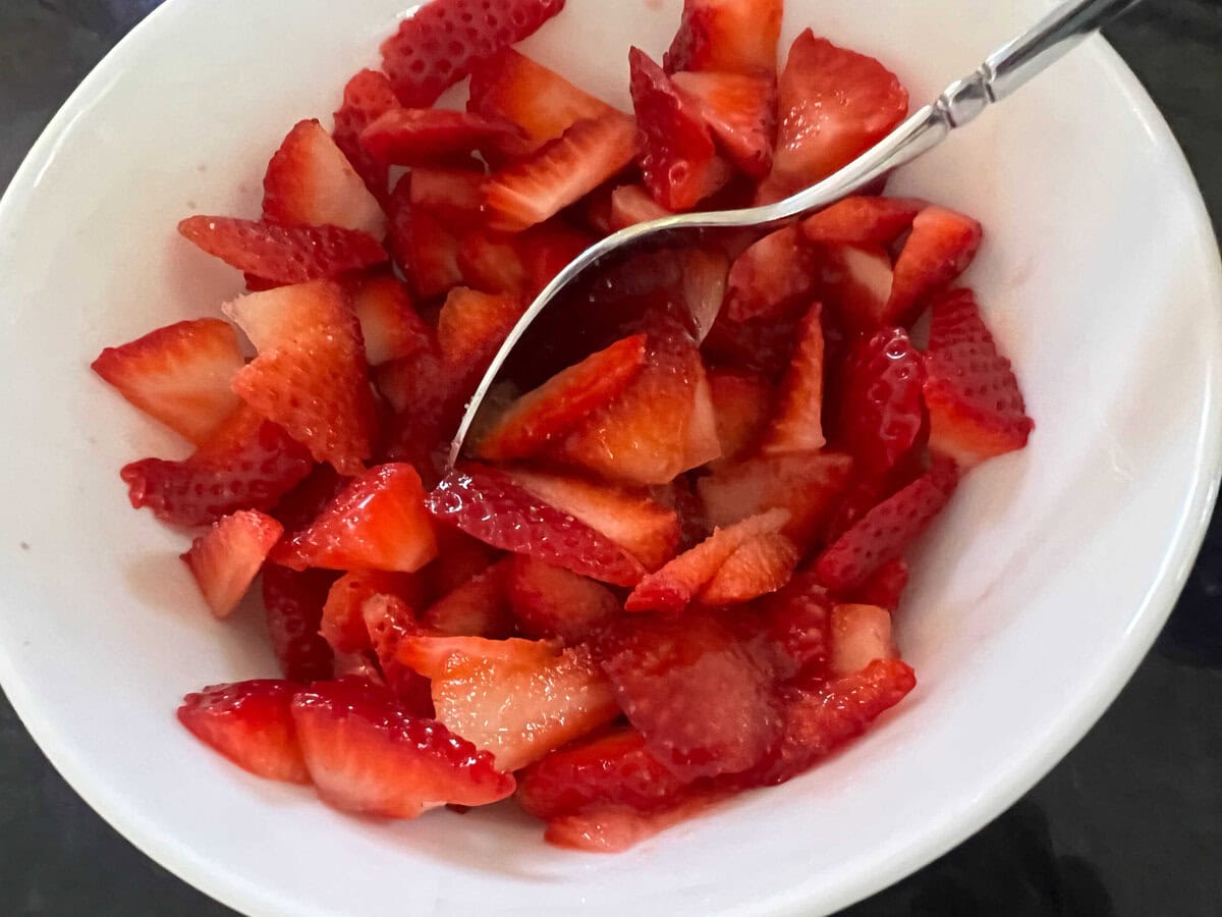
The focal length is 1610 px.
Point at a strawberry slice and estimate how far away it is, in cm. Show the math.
Pixel: (528, 525)
Endpoints: (438, 485), (641, 576)
Apparent span = sqrt((641 - 438)^2 + (576 - 485)^2) = 222 px
Real span ≈ 2.9 cm
Depth = focal length * real span / apparent span = 1610 * 2.9 / 222 = 21.0 cm
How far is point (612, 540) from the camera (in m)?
0.21
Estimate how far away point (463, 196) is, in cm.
22.9
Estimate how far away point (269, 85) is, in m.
0.23
